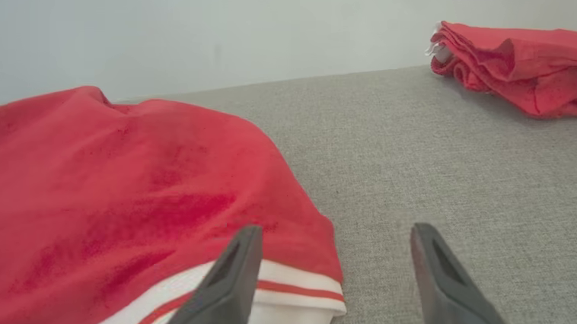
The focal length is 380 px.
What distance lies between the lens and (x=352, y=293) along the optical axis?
159mm

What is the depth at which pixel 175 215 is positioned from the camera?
156mm

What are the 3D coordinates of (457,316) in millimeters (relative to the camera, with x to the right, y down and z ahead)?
(37, 33, 72)

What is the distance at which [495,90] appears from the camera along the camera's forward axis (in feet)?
0.869

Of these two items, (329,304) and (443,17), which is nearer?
(329,304)

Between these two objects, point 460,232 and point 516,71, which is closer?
point 460,232

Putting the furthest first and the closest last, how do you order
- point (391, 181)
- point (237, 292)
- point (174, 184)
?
point (391, 181) > point (174, 184) > point (237, 292)

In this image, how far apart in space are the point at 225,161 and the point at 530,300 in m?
0.152

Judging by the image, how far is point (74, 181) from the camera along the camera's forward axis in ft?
0.538

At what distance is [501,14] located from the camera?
0.517 meters

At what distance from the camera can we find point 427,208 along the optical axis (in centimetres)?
19.6

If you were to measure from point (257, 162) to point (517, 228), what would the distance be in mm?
136

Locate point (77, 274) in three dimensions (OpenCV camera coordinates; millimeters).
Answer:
(-75, 41, 139)

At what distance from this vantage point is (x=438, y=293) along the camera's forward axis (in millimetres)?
79

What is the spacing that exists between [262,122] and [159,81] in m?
0.344

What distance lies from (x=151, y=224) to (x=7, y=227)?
51mm

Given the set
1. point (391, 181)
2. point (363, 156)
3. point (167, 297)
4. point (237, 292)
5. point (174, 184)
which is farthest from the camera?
point (363, 156)

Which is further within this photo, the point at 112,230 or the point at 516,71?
the point at 516,71

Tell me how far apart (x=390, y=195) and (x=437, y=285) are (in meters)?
0.132

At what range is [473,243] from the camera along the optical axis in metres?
0.169

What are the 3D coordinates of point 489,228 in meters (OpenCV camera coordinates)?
(0.104, 0.033, 0.175)

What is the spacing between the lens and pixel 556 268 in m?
0.148

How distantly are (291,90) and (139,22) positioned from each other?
0.301 m
